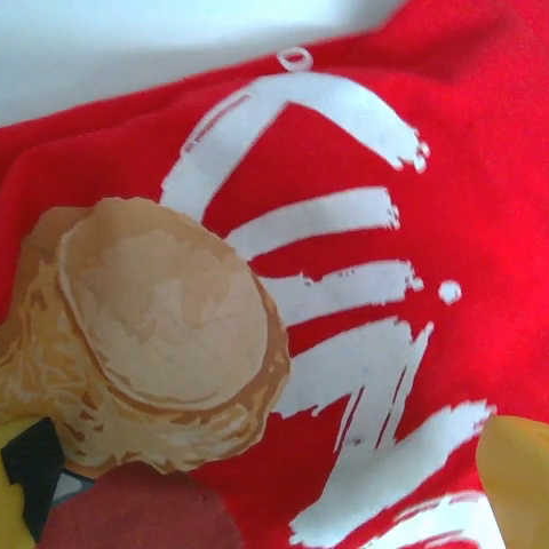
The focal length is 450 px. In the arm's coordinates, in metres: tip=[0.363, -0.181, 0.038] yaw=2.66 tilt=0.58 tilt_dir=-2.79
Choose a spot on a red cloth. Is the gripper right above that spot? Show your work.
Red cloth: at (511, 88)
Going straight down, the gripper lands at: (258, 433)
Offset right in the image ≈ 0.078 m
Offset up in the image ≈ 0.085 m
Image right, in the arm's axes = (cos(yaw), sin(yaw)) = (cos(2.66), sin(2.66)) = (-0.886, 0.463)
Image up, in the arm's axes = (-sin(yaw), cos(yaw)) = (-0.463, -0.886)
Move = offset right × image right + offset up × image up = 0.078 × (-0.886, 0.463) + 0.085 × (-0.463, -0.886) = (-0.108, -0.039) m
Target = tip + move = (0.363, -0.181) + (-0.108, -0.039) = (0.255, -0.220) m
Length of the move = √((-0.108)² + (-0.039)²) = 0.115 m
Lined up (within 0.02 m)? 0.115 ≥ 0.02, so no
